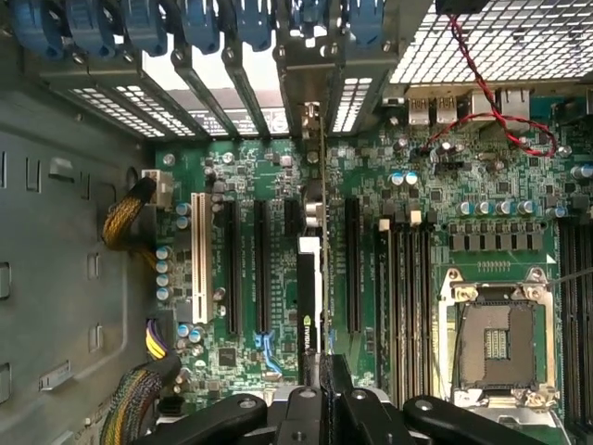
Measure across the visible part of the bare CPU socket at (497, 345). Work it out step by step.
Physical size ≈ 5.6 cm
Edges: (497, 304), (498, 388)
Size in pixels = √((498 − 497)² + (388 − 304)²) = 84 px
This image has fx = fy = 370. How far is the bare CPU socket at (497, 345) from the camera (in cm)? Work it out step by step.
Distance from the camera = focal length × physical size / size in pixels = 370 × 5.6 / 84 = 24.7 cm
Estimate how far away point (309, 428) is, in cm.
8.8
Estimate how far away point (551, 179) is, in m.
0.245
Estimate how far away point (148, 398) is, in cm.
17.9
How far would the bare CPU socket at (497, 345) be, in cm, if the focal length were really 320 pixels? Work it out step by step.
Distance from the camera = focal length × physical size / size in pixels = 320 × 5.6 / 84 = 21.3 cm
